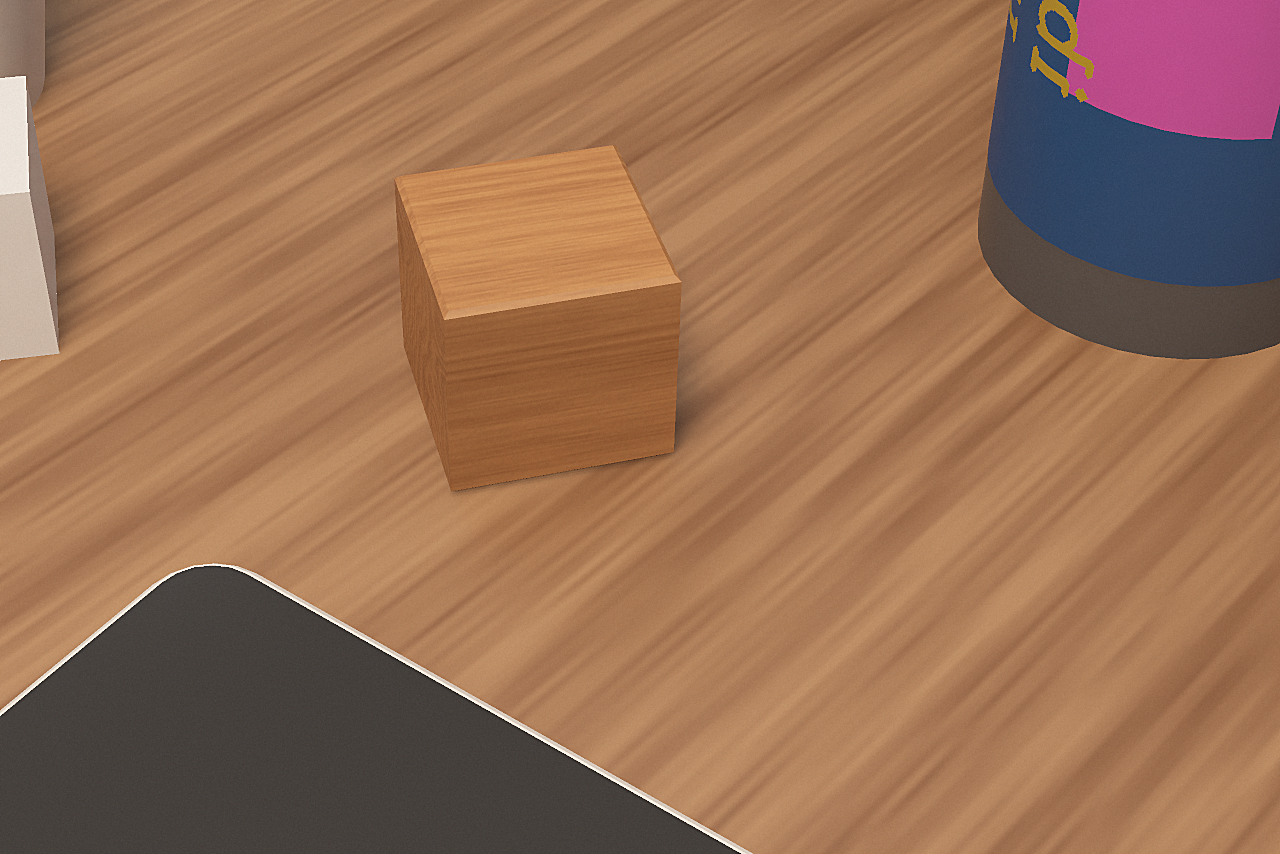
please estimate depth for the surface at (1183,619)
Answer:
333 mm
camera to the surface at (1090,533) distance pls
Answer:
345 mm
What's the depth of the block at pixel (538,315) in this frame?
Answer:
330 mm
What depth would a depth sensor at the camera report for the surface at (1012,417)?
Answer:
364 mm
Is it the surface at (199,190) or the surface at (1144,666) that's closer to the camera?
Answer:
the surface at (1144,666)
